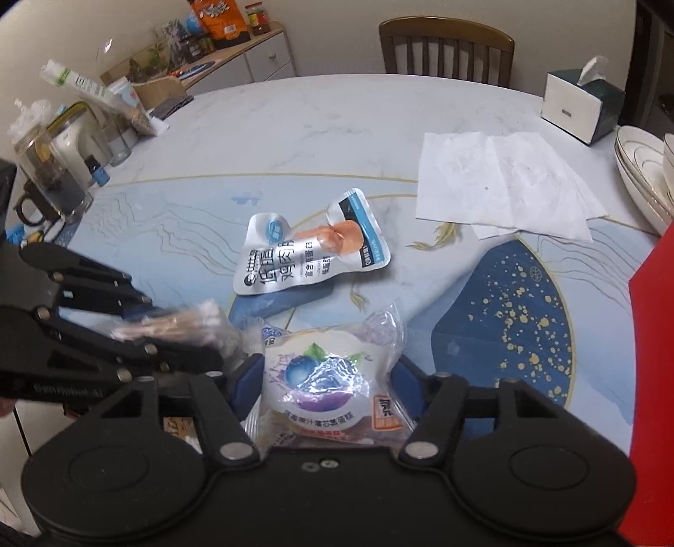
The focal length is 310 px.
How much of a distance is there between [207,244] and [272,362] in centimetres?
18.6

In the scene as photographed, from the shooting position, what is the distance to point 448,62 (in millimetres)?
827

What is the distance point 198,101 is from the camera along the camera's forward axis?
21.39 inches

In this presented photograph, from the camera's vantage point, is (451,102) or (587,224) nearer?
(587,224)

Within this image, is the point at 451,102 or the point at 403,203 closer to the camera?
the point at 403,203

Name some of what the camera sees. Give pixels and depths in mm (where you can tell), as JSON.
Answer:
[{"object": "chair", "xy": [449, 29], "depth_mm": 699}, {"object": "blueberry cake packet", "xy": [324, 379], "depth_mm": 116}, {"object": "kettle", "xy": [55, 168]}]

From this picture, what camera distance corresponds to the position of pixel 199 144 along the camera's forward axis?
0.41 meters

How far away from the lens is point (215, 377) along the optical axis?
97 millimetres

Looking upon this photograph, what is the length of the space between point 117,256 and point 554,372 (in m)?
0.42

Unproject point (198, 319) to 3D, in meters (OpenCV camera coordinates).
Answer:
(-0.076, 0.019, 0.170)

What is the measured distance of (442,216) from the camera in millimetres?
245

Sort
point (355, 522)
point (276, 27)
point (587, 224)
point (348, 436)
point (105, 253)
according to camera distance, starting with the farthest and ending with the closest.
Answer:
point (276, 27) > point (105, 253) > point (587, 224) > point (348, 436) > point (355, 522)

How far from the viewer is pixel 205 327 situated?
0.558 ft

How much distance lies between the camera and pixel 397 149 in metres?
0.31

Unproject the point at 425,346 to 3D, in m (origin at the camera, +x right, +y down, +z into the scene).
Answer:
(0.060, 0.037, 0.189)

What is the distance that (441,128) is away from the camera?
32.1cm

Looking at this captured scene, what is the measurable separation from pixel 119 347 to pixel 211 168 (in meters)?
0.30

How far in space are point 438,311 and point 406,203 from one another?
0.11 metres
